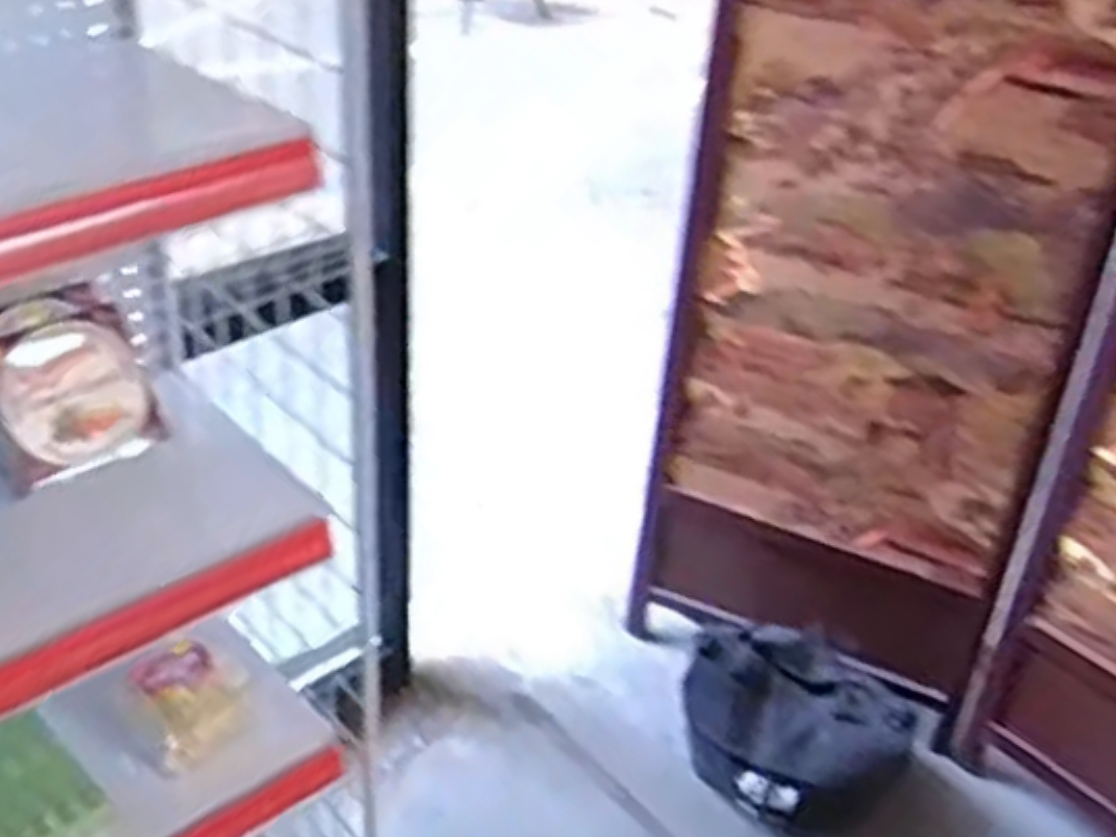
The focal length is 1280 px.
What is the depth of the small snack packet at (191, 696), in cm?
113.1
